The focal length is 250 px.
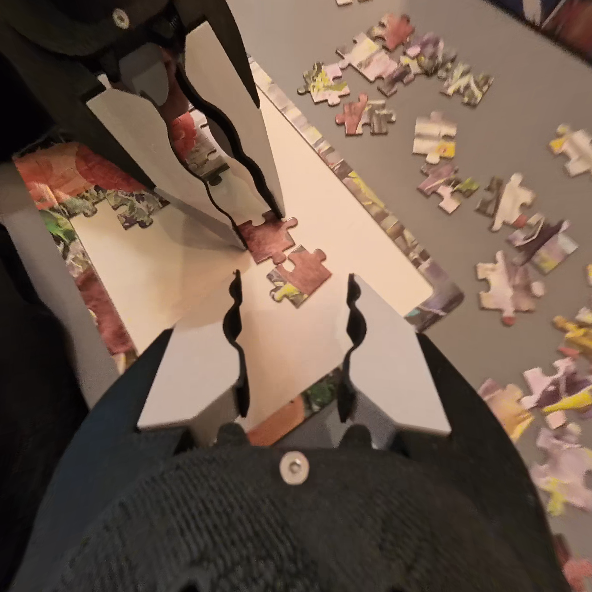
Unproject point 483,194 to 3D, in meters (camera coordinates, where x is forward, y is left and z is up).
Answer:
(0.183, -0.139, 0.075)

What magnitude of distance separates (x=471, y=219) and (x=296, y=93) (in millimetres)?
176

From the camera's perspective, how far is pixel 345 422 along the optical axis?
151 millimetres

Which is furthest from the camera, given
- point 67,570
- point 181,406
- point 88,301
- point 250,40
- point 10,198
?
point 250,40

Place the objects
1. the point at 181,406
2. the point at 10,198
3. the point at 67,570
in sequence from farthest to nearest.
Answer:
1. the point at 10,198
2. the point at 181,406
3. the point at 67,570

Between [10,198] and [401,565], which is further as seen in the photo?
[10,198]

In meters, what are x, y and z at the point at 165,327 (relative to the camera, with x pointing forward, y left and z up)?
(0.169, 0.089, -0.021)

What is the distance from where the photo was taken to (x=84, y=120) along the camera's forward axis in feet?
0.365

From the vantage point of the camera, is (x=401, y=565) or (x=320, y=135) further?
(x=320, y=135)

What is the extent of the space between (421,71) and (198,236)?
0.764 feet

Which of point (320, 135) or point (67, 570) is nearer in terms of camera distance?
point (67, 570)

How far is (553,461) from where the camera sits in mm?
142

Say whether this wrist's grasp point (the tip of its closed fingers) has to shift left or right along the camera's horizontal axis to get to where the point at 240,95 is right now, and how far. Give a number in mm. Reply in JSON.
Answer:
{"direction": "left", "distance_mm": 30}

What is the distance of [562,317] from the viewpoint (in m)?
0.161

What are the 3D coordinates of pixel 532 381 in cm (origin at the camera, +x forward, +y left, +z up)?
(15.3, -14.6, -5.3)

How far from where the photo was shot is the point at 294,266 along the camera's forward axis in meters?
0.176

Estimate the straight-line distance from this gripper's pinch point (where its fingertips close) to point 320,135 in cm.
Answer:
12.6

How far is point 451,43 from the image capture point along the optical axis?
0.710ft

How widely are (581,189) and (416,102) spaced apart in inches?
5.45

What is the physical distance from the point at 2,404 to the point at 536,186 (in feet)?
1.192

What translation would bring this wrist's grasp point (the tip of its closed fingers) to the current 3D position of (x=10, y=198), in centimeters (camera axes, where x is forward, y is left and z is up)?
(4.5, 22.7, 6.3)

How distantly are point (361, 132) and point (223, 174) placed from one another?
115 millimetres

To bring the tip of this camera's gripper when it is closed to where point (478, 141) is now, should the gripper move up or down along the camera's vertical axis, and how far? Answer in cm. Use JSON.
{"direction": "up", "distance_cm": 10.6}

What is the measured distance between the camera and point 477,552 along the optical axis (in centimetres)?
4.0

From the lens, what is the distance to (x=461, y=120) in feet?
0.652

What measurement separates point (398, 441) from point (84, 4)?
190 millimetres

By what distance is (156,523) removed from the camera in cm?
4.3
